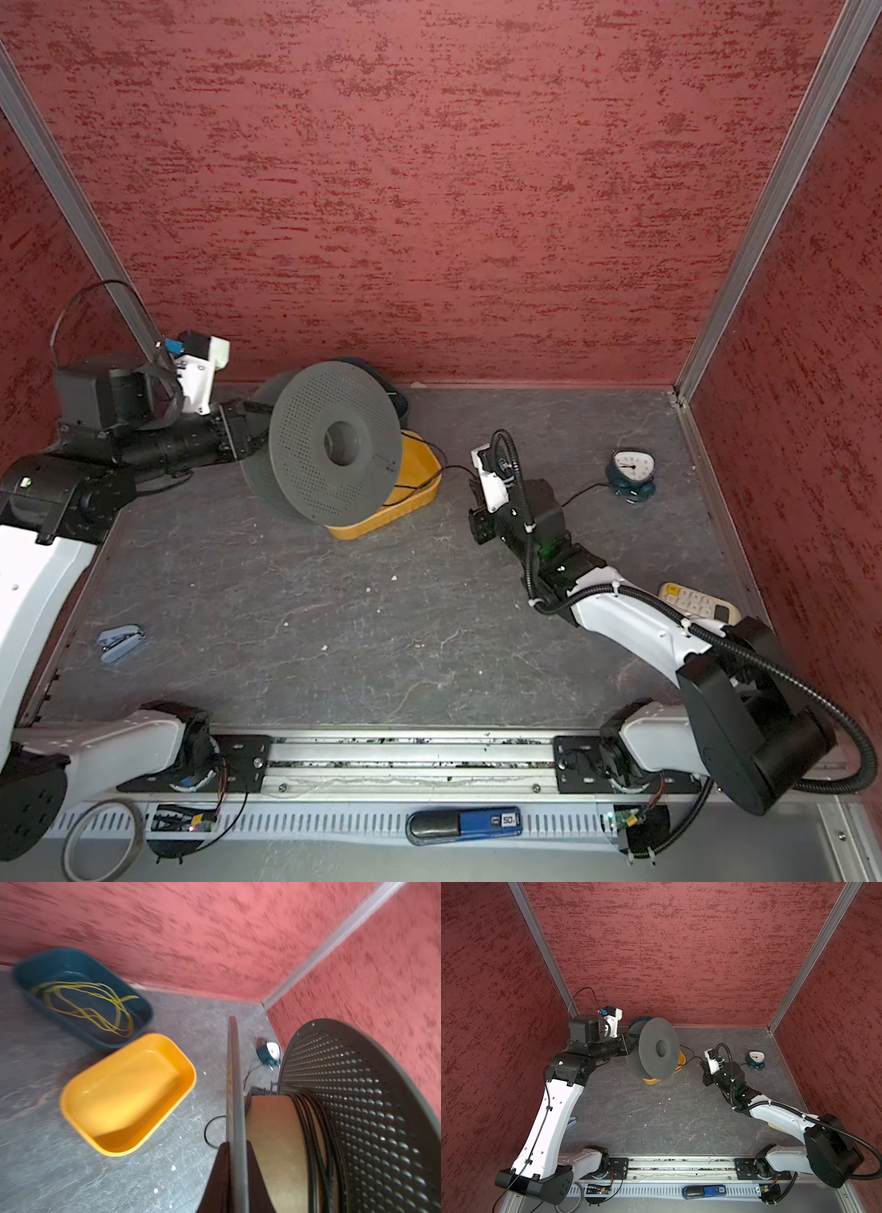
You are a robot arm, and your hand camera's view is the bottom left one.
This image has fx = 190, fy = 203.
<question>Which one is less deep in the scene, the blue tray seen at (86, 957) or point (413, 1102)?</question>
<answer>point (413, 1102)</answer>
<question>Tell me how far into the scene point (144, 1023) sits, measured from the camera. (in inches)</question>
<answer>20.6</answer>
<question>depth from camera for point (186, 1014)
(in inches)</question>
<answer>25.4</answer>
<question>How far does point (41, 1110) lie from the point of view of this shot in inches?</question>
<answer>14.3</answer>
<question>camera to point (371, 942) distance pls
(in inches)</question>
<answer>24.4</answer>
